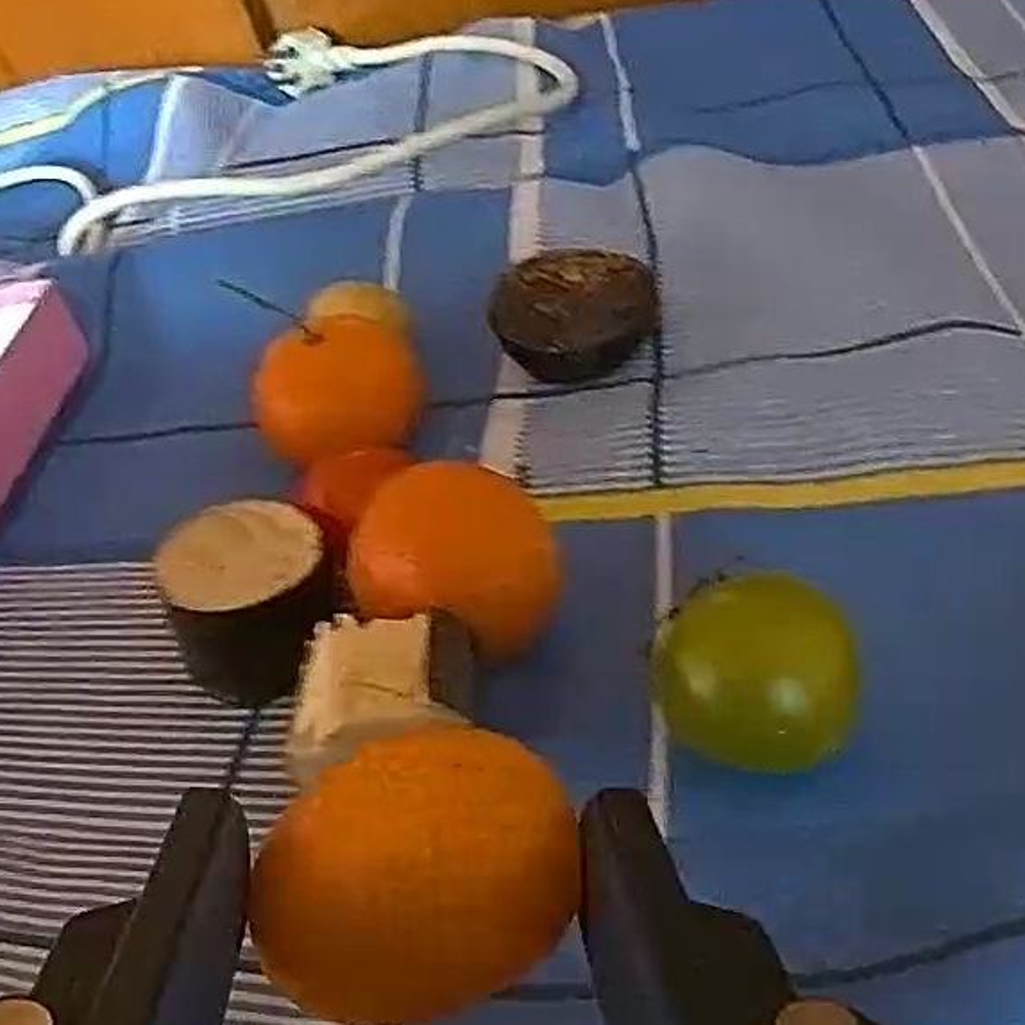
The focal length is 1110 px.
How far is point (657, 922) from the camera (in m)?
0.09
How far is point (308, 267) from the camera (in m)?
0.34
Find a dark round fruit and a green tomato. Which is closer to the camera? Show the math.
Dark round fruit: pixel (567, 319), depth ≈ 26.3 cm
Green tomato: pixel (755, 666), depth ≈ 16.2 cm
Compare the depths: 16.2 < 26.3
Closer to the camera: green tomato
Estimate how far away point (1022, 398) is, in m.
0.22
